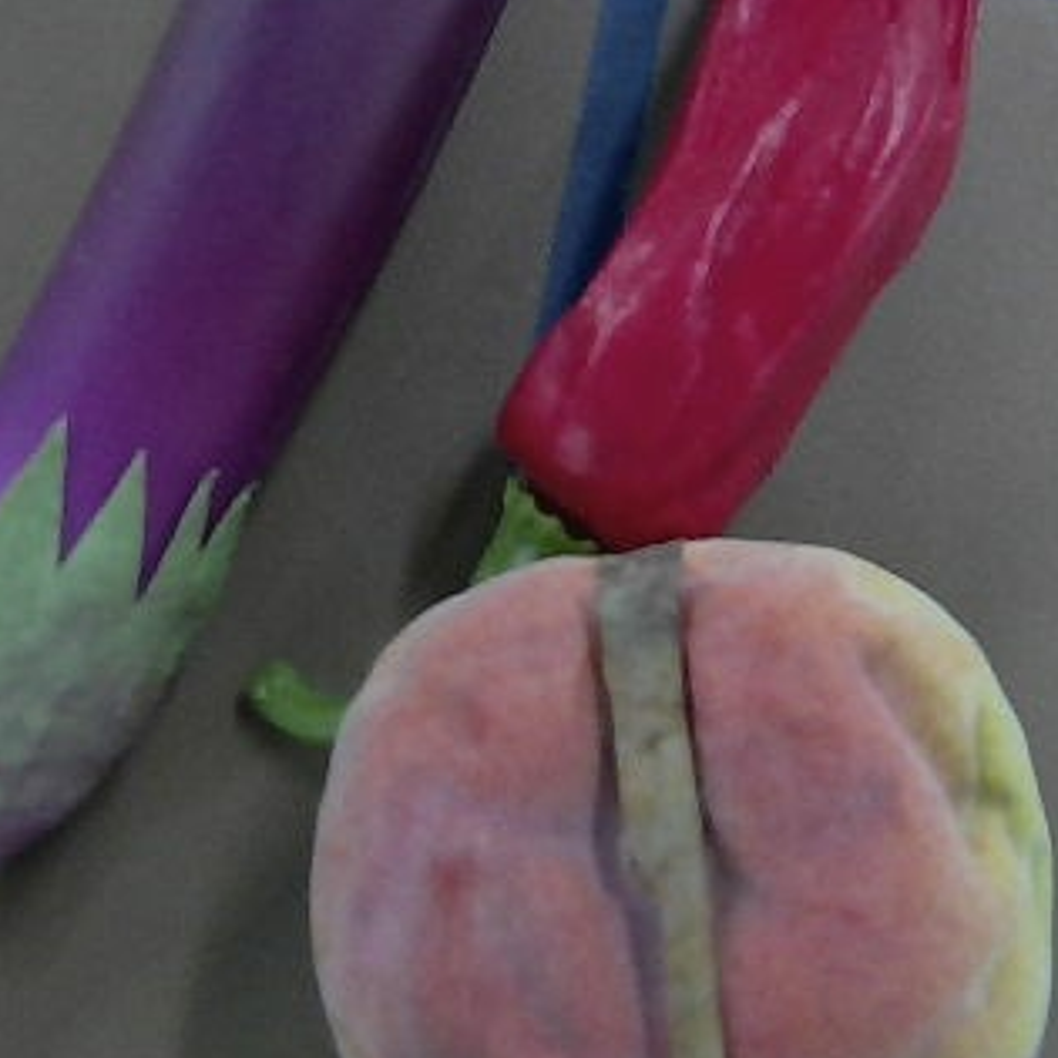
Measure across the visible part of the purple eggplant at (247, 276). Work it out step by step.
Real span ≈ 3.7 cm
Endpoints: (88, 205), (349, 322)
Span in pixels = √((349 - 88)² + (322 - 205)²) = 286 px
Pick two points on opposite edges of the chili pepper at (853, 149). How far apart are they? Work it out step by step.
Real span ≈ 3.7 cm
Endpoints: (697, 71), (943, 195)
Span in pixels = √((943 - 697)² + (195 - 71)²) = 275 px
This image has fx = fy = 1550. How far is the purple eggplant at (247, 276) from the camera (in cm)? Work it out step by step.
Distance from the camera = focal length · real span / span in pixels = 1550 · 3.7 / 286 = 20.1 cm
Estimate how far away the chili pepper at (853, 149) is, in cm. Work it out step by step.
Distance from the camera = focal length · real span / span in pixels = 1550 · 3.7 / 275 = 20.9 cm
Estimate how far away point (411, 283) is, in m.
0.229
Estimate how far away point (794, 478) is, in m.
0.227
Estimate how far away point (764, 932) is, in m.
0.152
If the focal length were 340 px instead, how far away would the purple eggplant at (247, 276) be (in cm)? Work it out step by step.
Distance from the camera = focal length · real span / span in pixels = 340 · 3.7 / 286 = 4.4 cm
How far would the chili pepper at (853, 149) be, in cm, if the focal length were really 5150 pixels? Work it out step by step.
Distance from the camera = focal length · real span / span in pixels = 5150 · 3.7 / 275 = 69.3 cm
